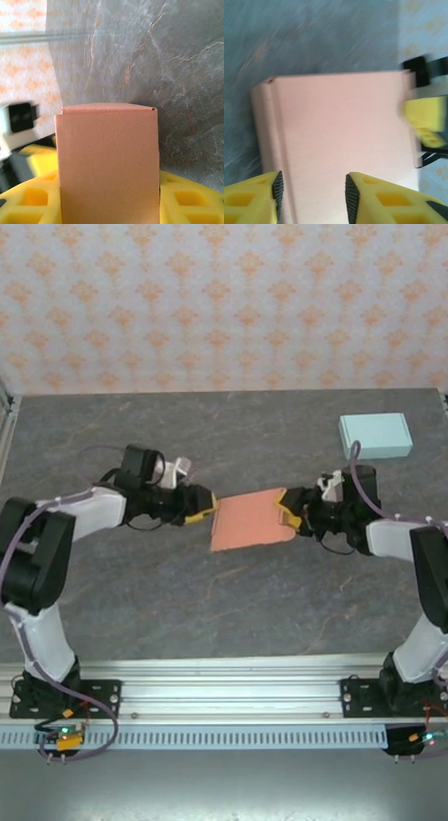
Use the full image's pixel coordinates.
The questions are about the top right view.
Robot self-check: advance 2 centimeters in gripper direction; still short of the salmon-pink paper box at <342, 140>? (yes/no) yes
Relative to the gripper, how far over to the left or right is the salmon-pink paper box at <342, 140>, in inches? 0.9 inches to the right
